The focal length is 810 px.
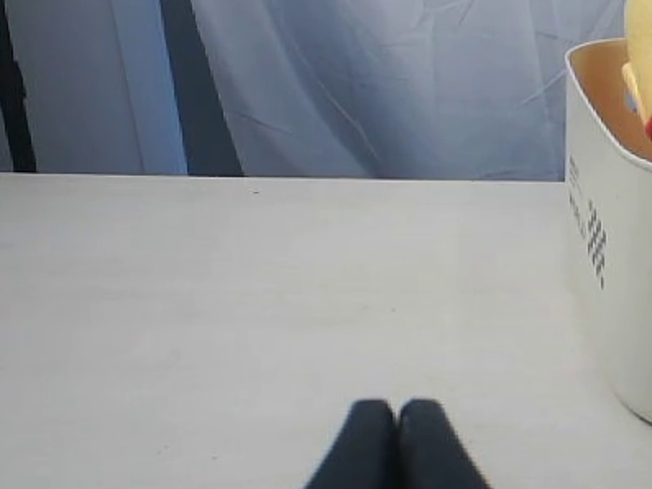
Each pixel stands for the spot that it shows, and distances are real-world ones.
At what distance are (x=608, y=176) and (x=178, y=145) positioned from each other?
0.793 metres

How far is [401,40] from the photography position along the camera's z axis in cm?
82.8

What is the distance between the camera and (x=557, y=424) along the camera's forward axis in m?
0.410

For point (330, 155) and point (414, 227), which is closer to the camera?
point (414, 227)

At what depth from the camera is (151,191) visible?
2.315 feet

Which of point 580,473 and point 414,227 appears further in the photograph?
point 414,227

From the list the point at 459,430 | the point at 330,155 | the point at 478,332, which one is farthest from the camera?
the point at 330,155

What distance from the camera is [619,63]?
522mm

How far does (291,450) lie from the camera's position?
40.8cm

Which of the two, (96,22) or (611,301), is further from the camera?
(96,22)

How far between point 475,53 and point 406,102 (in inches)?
3.90

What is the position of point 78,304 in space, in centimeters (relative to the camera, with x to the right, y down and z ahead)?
(-16.1, 3.9, 54.6)

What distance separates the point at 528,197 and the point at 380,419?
0.571 metres

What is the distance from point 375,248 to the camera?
1.933 ft

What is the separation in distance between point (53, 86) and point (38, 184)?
1.361ft

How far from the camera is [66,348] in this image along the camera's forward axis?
50.3 centimetres

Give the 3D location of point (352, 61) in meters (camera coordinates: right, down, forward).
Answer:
(0.029, -0.198, 0.874)

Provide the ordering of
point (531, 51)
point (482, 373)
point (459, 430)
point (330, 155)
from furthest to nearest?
point (330, 155), point (531, 51), point (482, 373), point (459, 430)

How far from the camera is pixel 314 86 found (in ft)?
3.036

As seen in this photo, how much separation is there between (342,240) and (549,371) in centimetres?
20.8

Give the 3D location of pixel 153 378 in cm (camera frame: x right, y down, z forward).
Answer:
(-9.7, 7.6, 47.0)

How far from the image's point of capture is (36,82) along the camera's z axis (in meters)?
1.083

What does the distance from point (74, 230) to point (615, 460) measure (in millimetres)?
439
